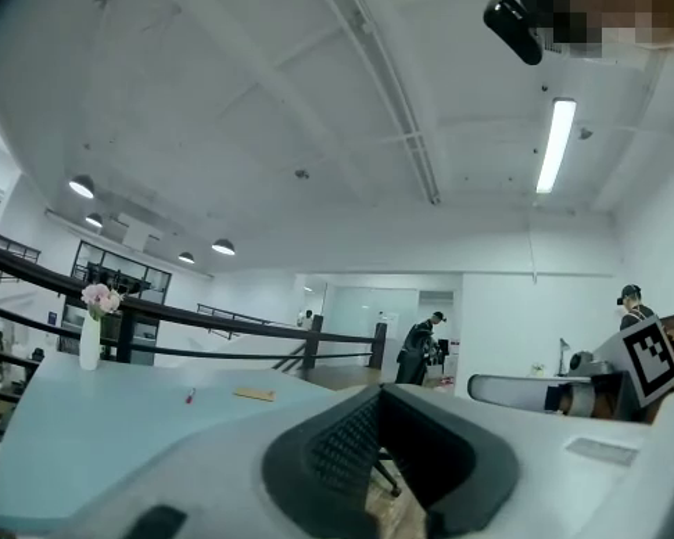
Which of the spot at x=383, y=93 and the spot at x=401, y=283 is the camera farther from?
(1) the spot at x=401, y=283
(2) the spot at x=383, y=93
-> 1
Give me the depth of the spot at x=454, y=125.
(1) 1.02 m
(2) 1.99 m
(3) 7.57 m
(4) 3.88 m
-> 2
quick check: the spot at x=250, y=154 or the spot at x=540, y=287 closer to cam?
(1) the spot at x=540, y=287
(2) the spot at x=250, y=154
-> 1
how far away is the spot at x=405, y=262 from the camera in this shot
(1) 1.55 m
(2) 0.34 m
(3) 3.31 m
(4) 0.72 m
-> 3
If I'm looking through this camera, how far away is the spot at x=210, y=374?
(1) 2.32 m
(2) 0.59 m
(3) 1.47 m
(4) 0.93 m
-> 4
